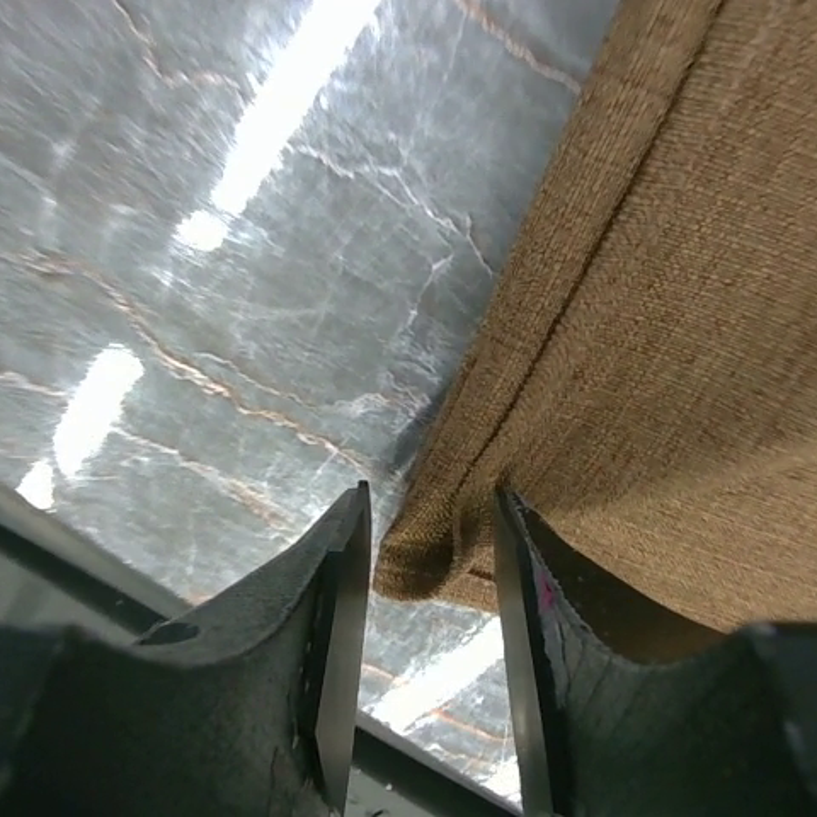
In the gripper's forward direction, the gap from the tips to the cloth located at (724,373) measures 1.0 cm.
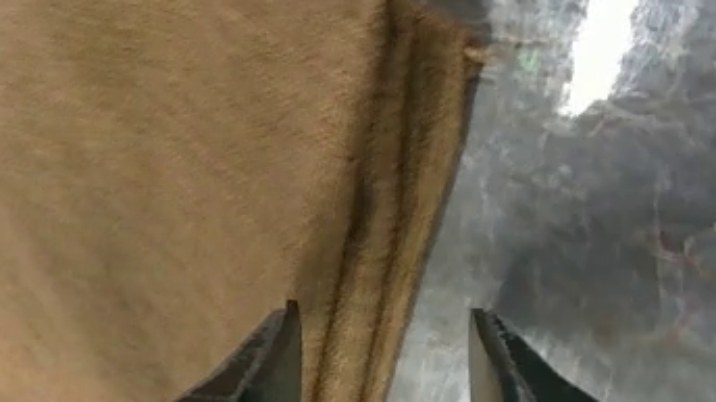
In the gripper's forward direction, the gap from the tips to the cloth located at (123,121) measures 5.5 cm.
